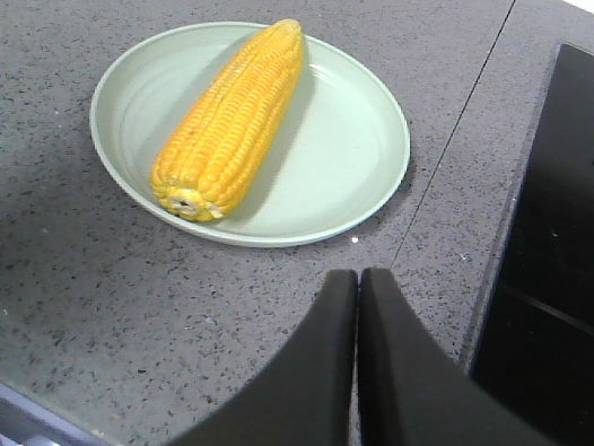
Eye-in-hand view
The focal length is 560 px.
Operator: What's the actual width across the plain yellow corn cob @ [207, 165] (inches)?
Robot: 1.9 in.
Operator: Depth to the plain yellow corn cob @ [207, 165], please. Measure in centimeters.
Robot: 29.6 cm.
